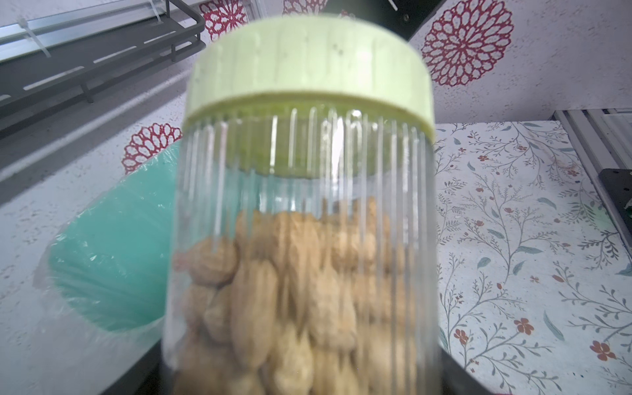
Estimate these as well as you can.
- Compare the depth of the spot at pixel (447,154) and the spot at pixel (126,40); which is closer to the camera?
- the spot at pixel (126,40)
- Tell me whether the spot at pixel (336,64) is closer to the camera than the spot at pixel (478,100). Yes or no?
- yes
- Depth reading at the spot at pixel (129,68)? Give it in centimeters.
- 36 cm
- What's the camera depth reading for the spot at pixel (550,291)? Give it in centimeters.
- 29 cm
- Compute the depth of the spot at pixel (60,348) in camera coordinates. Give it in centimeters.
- 12 cm
